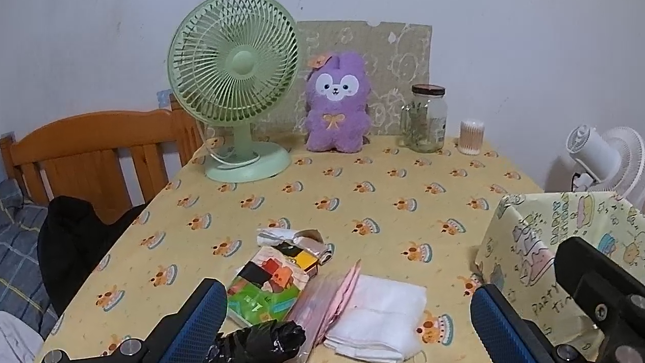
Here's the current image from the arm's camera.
Operator: Suppose someone insists the cotton-swab cup is not farther from the camera than the green fan. Are they wrong or right?
A. wrong B. right
Robot: A. wrong
Operator: Listing the colourful packet located at (267,286) and the cotton-swab cup by position from left to right, someone accidentally reversed the order. Which ended up last, the cotton-swab cup or the colourful packet located at (267,286)?
A. the colourful packet B. the cotton-swab cup
Robot: A. the colourful packet
Operator: In standard image coordinates, where y grows downward, which of the colourful packet located at (267,286) or the purple plush rabbit has the smaller y value?
A. the purple plush rabbit B. the colourful packet
Robot: A. the purple plush rabbit
Operator: Judging sizes from this photo as if everything were the same distance away, would you underestimate or overestimate the size of the colourful packet located at (267,286) relative to the cotton-swab cup?
A. underestimate B. overestimate
Robot: B. overestimate
Operator: A curtain drawn sideways across the camera's view hides the cotton-swab cup sooner than the black plastic roll. Was it drawn from the right or left?
A. right B. left
Robot: A. right
